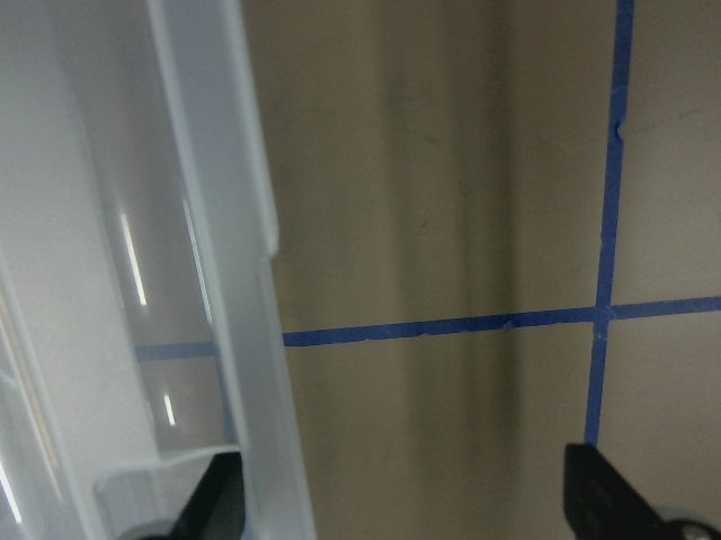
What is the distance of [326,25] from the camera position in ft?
0.882

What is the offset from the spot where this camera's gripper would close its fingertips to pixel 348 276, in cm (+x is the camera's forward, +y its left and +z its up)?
(14.9, 2.2, 5.4)

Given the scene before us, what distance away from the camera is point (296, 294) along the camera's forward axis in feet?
1.015

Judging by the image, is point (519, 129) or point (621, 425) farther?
point (621, 425)

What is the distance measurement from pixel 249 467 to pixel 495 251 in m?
0.209

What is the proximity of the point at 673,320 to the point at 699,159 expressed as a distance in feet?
0.338

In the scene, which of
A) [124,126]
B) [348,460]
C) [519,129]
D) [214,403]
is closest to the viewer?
[124,126]

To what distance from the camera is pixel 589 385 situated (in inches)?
13.62

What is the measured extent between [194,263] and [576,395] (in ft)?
0.849

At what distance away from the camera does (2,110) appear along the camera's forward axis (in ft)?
0.868

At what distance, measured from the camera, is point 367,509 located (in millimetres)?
358

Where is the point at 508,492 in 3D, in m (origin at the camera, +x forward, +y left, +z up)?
(0.365, -0.099, -0.159)

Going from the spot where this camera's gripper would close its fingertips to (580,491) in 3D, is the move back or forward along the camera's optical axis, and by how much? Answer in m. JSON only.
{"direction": "back", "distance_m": 0.024}

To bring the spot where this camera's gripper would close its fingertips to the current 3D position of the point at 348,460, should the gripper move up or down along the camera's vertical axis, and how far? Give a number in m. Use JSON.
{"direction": "down", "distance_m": 0.069}

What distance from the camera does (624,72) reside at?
0.950 feet

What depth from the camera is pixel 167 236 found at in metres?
0.292

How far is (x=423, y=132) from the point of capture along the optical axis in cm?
28.9

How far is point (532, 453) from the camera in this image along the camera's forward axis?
0.358 meters

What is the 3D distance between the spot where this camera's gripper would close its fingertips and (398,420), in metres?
0.185

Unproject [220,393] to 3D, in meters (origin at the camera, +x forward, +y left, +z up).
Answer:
(0.322, 0.091, -0.079)

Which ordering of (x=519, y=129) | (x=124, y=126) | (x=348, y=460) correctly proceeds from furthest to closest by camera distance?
(x=348, y=460)
(x=519, y=129)
(x=124, y=126)

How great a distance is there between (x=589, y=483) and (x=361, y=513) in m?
0.265

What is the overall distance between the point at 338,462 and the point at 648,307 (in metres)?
0.225

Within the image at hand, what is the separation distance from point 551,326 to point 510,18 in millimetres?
184

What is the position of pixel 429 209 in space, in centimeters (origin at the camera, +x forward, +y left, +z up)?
(30.2, -3.6, 3.3)

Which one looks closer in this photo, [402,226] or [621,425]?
[402,226]

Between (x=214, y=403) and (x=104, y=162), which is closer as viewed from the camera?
(x=104, y=162)
